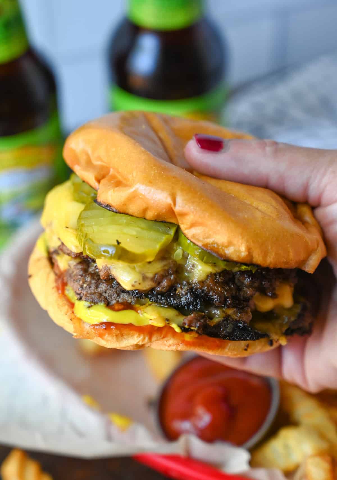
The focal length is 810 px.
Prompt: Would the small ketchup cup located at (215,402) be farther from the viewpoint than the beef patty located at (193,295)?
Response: Yes

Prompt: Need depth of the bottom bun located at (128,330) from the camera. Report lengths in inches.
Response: It's about 12 in away.

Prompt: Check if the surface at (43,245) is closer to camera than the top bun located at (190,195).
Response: No

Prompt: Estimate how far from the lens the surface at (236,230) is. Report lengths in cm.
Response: The depth is 29 cm.

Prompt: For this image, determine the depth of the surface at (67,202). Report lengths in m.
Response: I'd say 0.33 m.

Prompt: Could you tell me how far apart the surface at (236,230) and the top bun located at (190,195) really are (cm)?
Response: Roughly 2 cm in a straight line.

